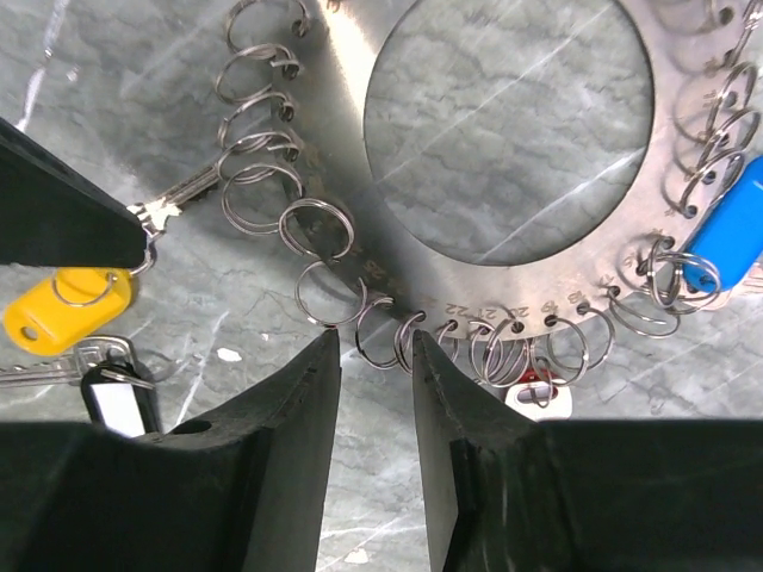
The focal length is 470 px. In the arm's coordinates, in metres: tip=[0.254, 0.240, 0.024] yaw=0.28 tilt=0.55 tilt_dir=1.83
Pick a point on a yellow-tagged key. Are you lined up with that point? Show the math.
Yellow-tagged key: pixel (69, 304)
Going straight down, the gripper lands at: (375, 324)
Offset right in the picture ~ -0.096 m
Offset up in the picture ~ 0.013 m
Picture right, in the arm's axes = (cos(yaw), sin(yaw)) = (cos(0.28), sin(0.28)) = (0.961, 0.276)
Picture up, in the arm's axes = (-sin(yaw), cos(yaw)) = (-0.276, 0.961)
Move = offset right * picture right + offset up * picture up = -0.096 * (0.961, 0.276) + 0.013 * (-0.276, 0.961) = (-0.096, -0.014) m
New position = tip + move = (0.254, 0.240) + (-0.096, -0.014) = (0.158, 0.226) m
Length of the move = sqrt((-0.096)**2 + (-0.014)**2) = 0.097 m
Lined up (within 0.02 m)? 0.097 >= 0.02, so no
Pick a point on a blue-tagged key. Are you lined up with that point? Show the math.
Blue-tagged key: pixel (730, 238)
Going straight down, the gripper lands at: (375, 324)
Offset right in the picture ~ 0.116 m
Offset up in the picture ~ 0.030 m
Picture right, in the arm's axes = (cos(yaw), sin(yaw)) = (cos(0.28), sin(0.28)) = (0.961, 0.276)
Picture up, in the arm's axes = (-sin(yaw), cos(yaw)) = (-0.276, 0.961)
Move = offset right * picture right + offset up * picture up = 0.116 * (0.961, 0.276) + 0.030 * (-0.276, 0.961) = (0.103, 0.061) m
New position = tip + move = (0.254, 0.240) + (0.103, 0.061) = (0.357, 0.301) m
Length of the move = sqrt(0.103**2 + 0.061**2) = 0.120 m
Lined up (within 0.02 m)? 0.120 >= 0.02, so no
